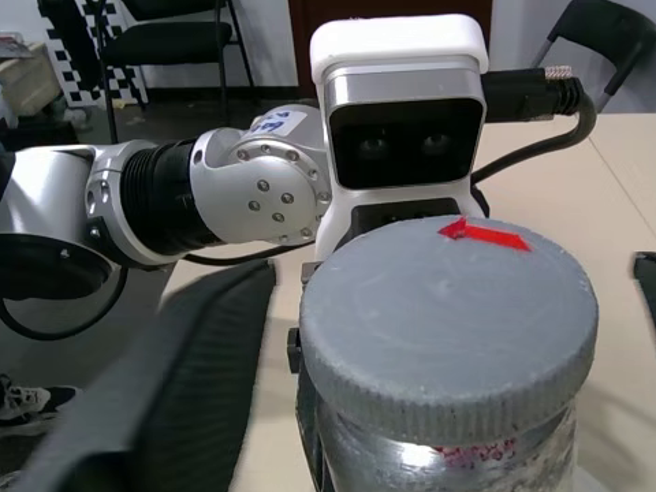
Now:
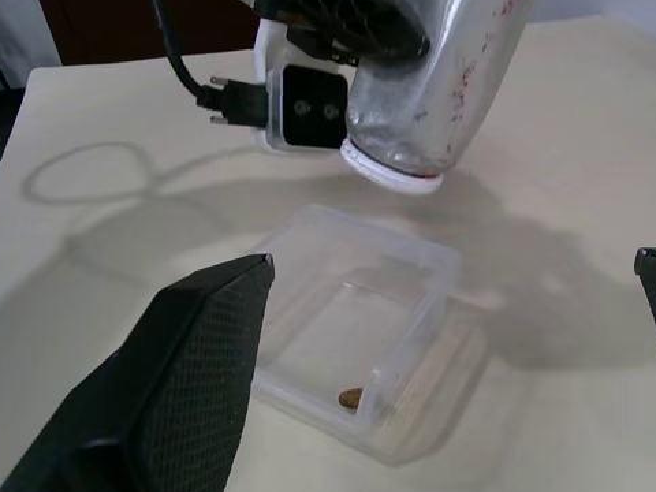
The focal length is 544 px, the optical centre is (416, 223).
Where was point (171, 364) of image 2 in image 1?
on the gripper
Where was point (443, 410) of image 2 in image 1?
out of view
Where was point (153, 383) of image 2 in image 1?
on the gripper
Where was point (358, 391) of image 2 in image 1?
out of view
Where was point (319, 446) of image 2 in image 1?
out of view
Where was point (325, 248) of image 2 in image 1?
hidden
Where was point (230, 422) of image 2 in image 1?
on the gripper
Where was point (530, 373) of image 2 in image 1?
out of view
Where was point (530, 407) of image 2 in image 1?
out of view
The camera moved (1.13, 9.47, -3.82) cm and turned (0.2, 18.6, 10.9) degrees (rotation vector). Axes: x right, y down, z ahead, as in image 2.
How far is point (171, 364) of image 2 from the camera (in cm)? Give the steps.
Match in image 1: it moves with the camera, so can't triangulate
Depth ≈ 6.3 cm
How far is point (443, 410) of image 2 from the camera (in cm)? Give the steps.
Match in image 1: out of view, so can't triangulate
Depth ≈ 26.8 cm
